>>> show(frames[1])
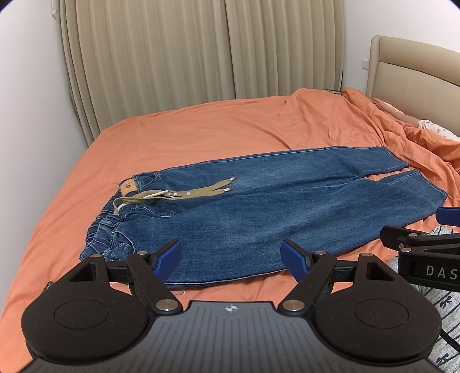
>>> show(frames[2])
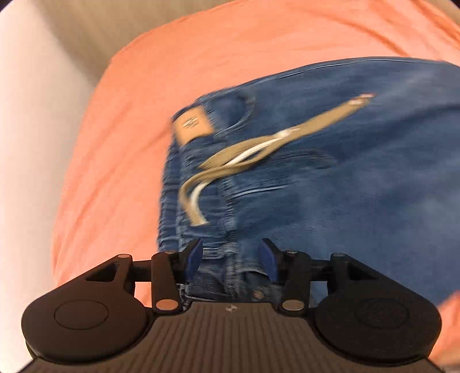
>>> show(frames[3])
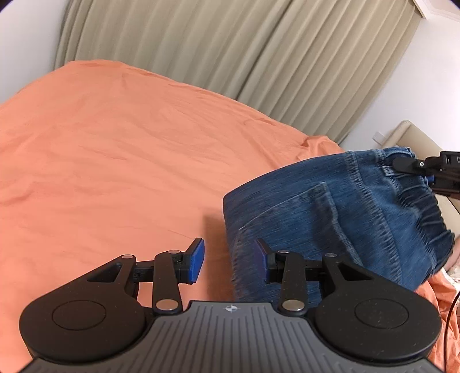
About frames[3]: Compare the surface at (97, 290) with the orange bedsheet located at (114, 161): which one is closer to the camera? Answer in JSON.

{"answer": "surface at (97, 290)"}

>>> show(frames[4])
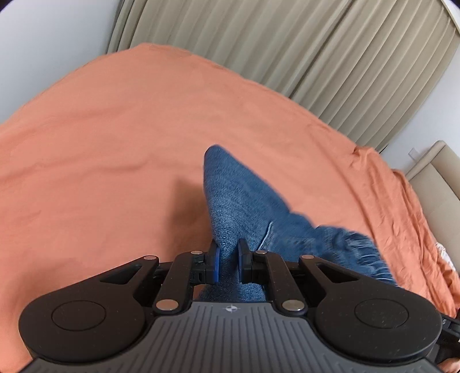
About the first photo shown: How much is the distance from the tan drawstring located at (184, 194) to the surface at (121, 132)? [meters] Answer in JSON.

{"answer_m": 0.623}

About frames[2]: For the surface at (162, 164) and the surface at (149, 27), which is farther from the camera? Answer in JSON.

{"answer": "surface at (149, 27)"}

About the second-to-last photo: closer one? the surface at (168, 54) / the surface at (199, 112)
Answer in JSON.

{"answer": "surface at (199, 112)"}

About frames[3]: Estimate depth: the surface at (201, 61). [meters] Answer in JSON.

{"answer_m": 1.161}

